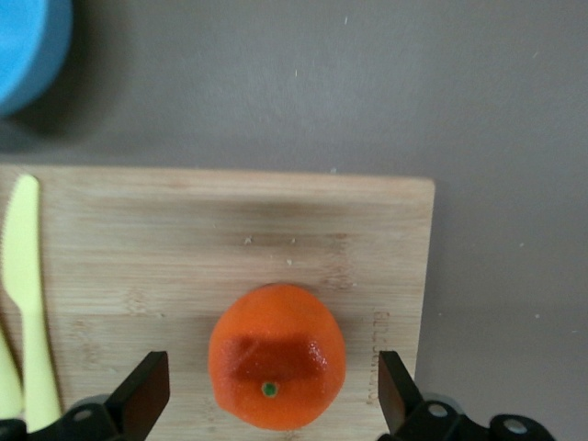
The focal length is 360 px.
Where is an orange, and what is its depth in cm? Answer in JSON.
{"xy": [277, 359], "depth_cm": 17.1}
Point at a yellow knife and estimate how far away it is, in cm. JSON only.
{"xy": [24, 275], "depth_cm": 20.9}
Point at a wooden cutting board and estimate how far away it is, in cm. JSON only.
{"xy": [185, 238], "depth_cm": 21.2}
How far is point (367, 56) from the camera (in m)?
0.21
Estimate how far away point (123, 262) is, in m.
0.21
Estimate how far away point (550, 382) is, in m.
0.26
